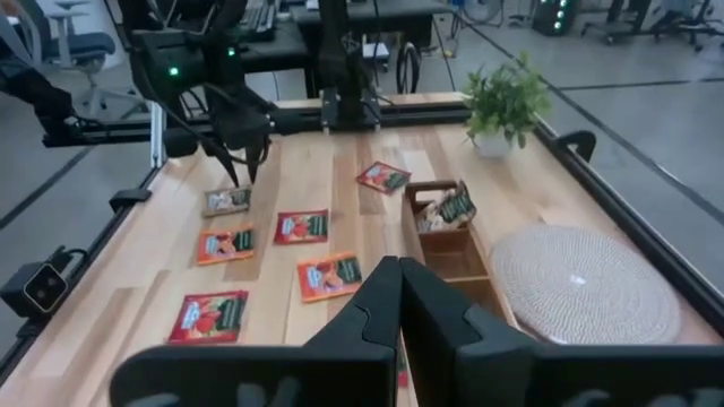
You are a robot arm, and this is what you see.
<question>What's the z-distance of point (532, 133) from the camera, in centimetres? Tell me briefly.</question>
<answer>From where the picture was taken, point (532, 133) is about 72.7cm away.</answer>
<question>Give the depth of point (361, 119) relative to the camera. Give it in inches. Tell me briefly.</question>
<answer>Measured from the camera, point (361, 119) is 29.8in away.</answer>
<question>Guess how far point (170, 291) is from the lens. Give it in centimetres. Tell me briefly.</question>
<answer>The camera is separated from point (170, 291) by 44.1cm.</answer>
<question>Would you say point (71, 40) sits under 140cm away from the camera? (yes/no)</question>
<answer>no</answer>
